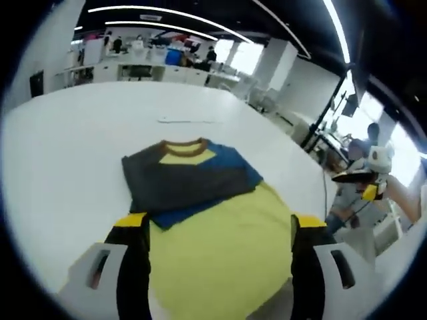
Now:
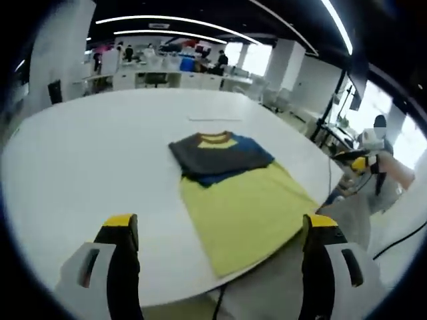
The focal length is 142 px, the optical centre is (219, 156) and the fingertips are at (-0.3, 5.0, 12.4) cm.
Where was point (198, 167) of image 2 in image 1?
[153, 199]
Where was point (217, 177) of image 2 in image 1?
[180, 213]
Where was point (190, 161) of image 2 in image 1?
[143, 189]
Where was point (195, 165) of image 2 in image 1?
[150, 195]
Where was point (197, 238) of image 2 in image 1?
[152, 298]
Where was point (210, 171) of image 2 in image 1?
[170, 205]
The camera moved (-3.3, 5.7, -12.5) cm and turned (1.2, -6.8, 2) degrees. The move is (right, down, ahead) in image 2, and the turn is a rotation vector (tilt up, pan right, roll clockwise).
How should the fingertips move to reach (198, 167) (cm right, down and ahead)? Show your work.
Match in image 1: (153, 199)
Lens distortion: too large to triangulate
Estimated depth ≈ 37.0 cm
Right of the camera = (x - centre x) × depth / focal length = (198 - 219) × 37.0 / 142 = -5.5 cm
Down from the camera = (y - centre y) × depth / focal length = (167 - 156) × 37.0 / 142 = 2.9 cm
Offset = (right, down, depth) - fingertips = (-5.5, 2.9, 37.0) - (-0.3, 5.0, 12.4) = (-5.2, -2.1, 24.6) cm
Would the fingertips close on that exact spot? no
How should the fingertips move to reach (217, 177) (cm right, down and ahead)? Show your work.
Match in image 1: (180, 213)
Lens distortion: too large to triangulate
Estimated depth ≈ 36.8 cm
Right of the camera ≈ -0.6 cm
Down from the camera ≈ 5.3 cm
Offset = (right, down, depth) - fingertips = (-0.6, 5.3, 36.8) - (-0.3, 5.0, 12.4) = (-0.3, 0.3, 24.4) cm
Would the fingertips close on that exact spot? no
